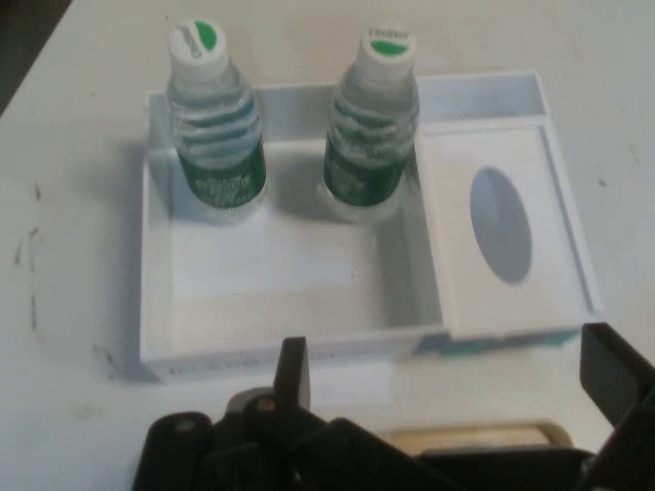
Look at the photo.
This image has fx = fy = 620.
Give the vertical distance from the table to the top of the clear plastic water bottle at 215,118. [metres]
Its top is 0.190 m up.
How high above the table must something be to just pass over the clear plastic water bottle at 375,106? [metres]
Its top is 0.191 m up.
